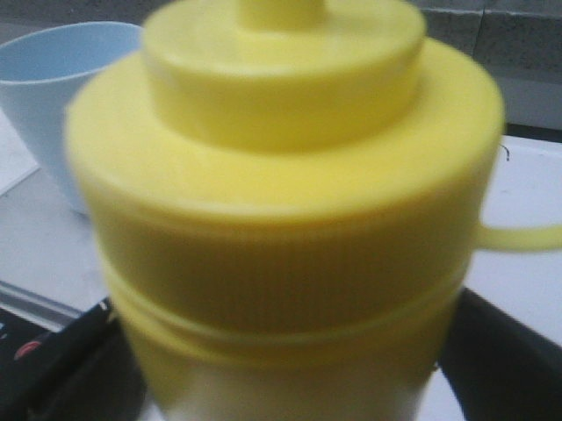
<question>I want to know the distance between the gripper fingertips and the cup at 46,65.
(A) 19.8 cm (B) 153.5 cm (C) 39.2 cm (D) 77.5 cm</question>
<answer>A</answer>
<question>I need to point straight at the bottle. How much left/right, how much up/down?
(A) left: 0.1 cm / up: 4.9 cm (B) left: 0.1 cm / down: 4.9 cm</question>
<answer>A</answer>
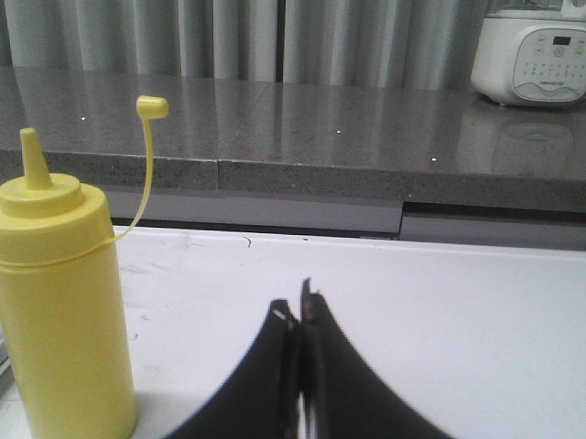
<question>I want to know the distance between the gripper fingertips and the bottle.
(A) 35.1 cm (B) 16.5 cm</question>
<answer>B</answer>
